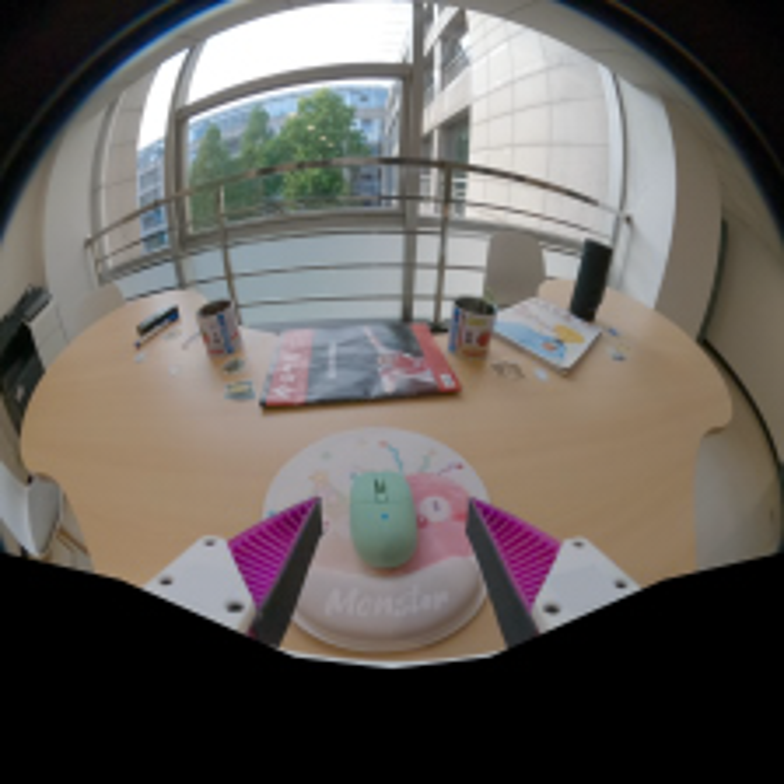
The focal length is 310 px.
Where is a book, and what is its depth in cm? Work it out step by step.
Location: (365, 362)
Endpoints: (272, 369), (443, 356)
Apparent span = sqrt((443 - 272)^2 + (369 - 356)^2) = 171 px
Physical span ≈ 27.4 cm
Depth = focal length * physical span / apparent span = 310 * 27.4 / 171 = 49.7 cm
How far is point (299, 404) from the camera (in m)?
0.401
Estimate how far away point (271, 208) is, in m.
1.475
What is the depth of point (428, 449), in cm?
34.8
